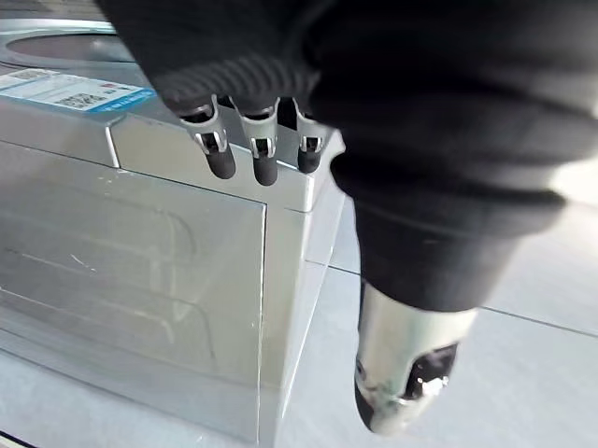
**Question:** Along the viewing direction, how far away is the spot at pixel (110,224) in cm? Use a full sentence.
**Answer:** Along the camera's viewing axis, the spot at pixel (110,224) is 20.2cm out.

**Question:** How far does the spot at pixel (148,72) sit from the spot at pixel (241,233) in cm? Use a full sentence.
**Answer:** The straight-line distance between the spot at pixel (241,233) and the spot at pixel (148,72) is 12.4cm.

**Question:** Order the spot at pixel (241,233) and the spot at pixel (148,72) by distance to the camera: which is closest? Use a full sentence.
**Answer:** Of the spot at pixel (241,233) and the spot at pixel (148,72), the one in front from the camera's view is the spot at pixel (148,72).

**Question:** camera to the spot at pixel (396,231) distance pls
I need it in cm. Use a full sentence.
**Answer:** The camera is separated from the spot at pixel (396,231) by 6.2cm.

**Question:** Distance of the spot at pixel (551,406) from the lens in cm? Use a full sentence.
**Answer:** The spot at pixel (551,406) has a depth from the camera of 53.6cm.

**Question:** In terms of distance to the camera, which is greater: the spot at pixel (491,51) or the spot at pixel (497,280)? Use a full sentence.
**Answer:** Of the spot at pixel (491,51) and the spot at pixel (497,280), the one sitting further away is the spot at pixel (497,280).

